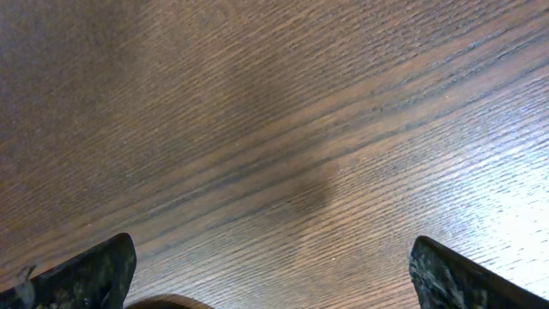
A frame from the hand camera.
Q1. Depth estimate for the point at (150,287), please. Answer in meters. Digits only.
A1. 0.159

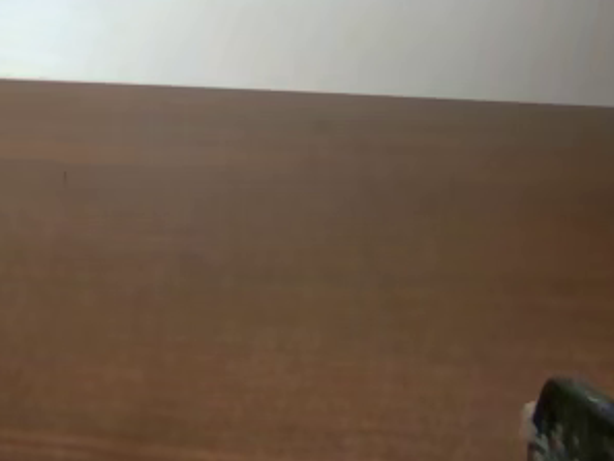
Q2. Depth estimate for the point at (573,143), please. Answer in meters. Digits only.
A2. 0.608

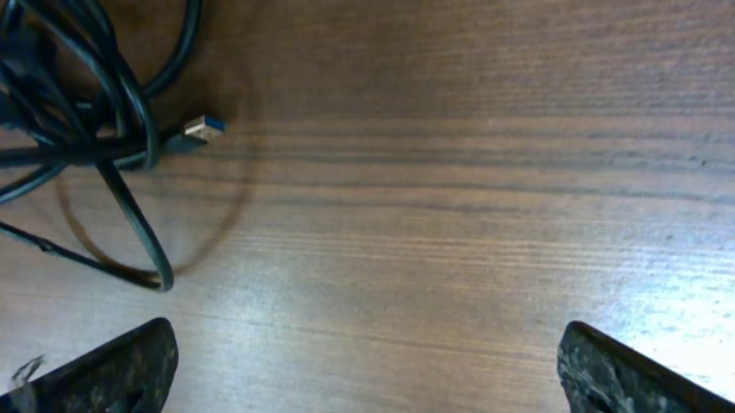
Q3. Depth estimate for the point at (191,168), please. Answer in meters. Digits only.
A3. 0.191

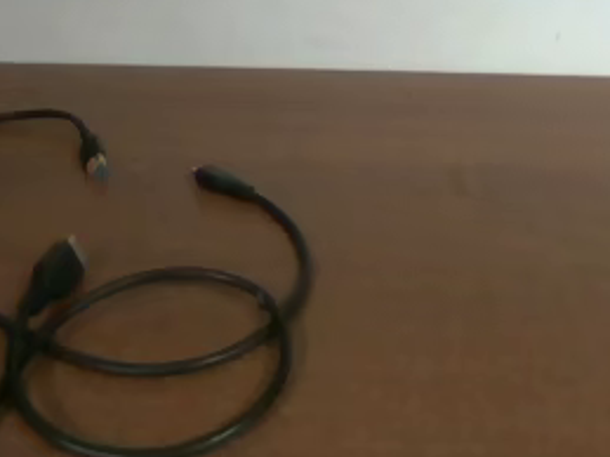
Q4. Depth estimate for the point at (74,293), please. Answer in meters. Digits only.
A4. 0.393

